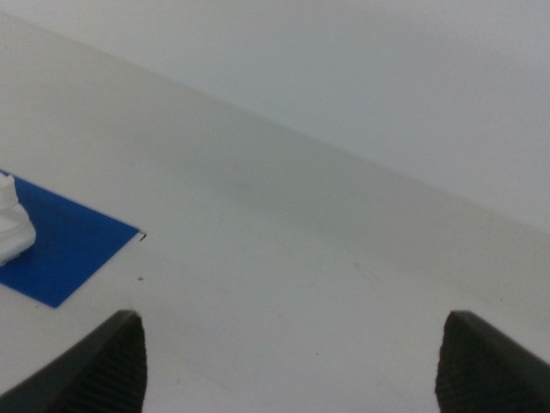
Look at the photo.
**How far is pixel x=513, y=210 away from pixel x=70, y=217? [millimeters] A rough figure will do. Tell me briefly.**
Looks like 481 mm.

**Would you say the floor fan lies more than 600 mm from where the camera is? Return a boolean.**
The camera can't see the floor fan from here.

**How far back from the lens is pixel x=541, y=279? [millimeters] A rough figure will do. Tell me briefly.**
514 mm, roughly.

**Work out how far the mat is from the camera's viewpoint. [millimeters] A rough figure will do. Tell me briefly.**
Approximately 369 mm.

